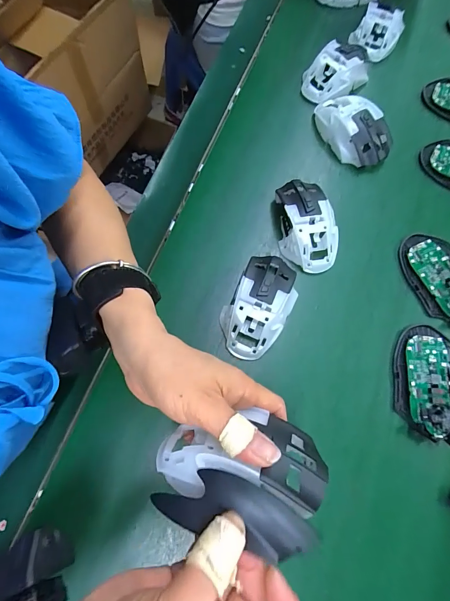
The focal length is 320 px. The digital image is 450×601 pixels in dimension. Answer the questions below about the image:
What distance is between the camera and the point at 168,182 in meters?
0.401

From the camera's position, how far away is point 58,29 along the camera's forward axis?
99.6cm

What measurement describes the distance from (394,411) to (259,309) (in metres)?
0.176

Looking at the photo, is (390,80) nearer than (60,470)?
No

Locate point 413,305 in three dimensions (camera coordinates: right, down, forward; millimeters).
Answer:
(214, 6, 370)

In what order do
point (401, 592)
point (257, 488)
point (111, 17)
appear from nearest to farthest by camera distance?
point (257, 488), point (401, 592), point (111, 17)

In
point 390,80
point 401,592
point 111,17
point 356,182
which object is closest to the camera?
point 401,592

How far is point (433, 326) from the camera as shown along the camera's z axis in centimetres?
36.3

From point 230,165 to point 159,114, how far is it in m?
0.868

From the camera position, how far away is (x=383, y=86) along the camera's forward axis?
463 mm

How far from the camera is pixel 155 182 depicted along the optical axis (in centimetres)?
40.1

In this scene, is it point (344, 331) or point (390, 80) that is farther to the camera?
point (390, 80)

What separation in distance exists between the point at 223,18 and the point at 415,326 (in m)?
0.759

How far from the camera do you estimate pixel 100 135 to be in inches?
37.59

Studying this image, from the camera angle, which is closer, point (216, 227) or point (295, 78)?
point (216, 227)

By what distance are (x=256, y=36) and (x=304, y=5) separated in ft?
0.388

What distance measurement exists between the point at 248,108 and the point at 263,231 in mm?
190

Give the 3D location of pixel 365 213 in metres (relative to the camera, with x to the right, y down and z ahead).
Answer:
(0.178, -0.111, 0.410)

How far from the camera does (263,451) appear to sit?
0.646 feet

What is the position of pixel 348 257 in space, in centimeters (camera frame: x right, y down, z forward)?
(14.9, -5.2, 39.1)

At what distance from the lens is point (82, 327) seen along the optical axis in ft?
0.851

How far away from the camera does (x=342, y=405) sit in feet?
1.139

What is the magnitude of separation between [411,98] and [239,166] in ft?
0.899
